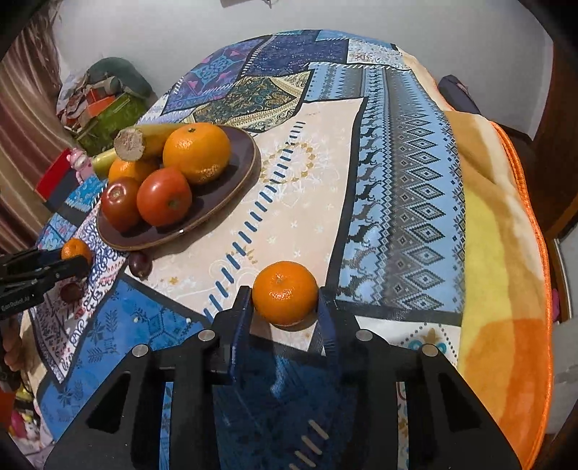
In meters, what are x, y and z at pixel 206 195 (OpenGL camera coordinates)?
(-0.069, 0.040, -0.192)

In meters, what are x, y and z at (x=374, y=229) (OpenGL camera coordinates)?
(0.056, 0.007, -0.128)

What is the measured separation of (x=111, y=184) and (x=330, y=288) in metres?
0.20

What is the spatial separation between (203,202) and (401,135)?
0.581 feet

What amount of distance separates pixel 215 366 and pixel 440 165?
0.18m

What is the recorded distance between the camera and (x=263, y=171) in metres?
0.20

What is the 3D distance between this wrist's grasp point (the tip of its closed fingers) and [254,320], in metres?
0.02

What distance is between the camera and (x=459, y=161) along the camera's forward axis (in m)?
0.12

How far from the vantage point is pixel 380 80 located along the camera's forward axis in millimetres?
256

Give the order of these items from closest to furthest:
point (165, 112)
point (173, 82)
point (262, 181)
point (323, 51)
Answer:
point (262, 181) → point (323, 51) → point (165, 112) → point (173, 82)

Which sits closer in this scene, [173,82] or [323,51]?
[323,51]

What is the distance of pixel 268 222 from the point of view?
0.528ft

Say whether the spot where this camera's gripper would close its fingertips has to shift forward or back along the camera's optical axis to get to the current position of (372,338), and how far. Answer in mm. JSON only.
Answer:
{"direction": "back", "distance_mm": 56}

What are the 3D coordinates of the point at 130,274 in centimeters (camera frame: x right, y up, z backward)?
(-13.1, -3.0, -15.8)

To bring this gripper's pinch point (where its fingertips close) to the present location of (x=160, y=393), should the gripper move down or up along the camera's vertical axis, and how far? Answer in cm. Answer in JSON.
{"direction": "down", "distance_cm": 2.0}

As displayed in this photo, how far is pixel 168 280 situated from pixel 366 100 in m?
0.28

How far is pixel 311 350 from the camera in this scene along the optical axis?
0.11m

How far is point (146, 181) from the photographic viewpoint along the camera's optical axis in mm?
154

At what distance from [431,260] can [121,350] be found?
218 mm

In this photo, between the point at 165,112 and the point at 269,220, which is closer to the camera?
the point at 269,220

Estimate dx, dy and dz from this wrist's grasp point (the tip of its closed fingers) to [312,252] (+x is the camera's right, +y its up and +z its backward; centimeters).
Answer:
(1.7, 2.9, -0.9)

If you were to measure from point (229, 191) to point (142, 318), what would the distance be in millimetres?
122

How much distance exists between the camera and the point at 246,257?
0.15m

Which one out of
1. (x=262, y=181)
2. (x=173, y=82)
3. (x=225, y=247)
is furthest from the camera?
(x=173, y=82)

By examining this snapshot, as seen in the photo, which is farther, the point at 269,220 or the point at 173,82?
the point at 173,82

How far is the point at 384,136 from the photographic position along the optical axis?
0.15 metres

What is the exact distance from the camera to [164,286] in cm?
14.8
